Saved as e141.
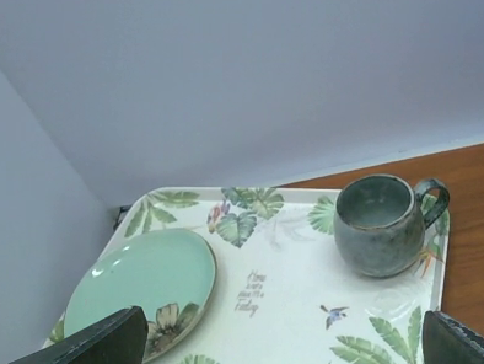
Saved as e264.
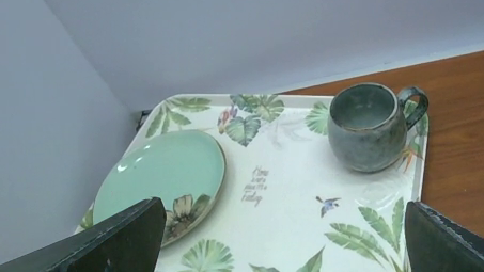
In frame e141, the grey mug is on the right.
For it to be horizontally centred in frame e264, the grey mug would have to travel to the left.
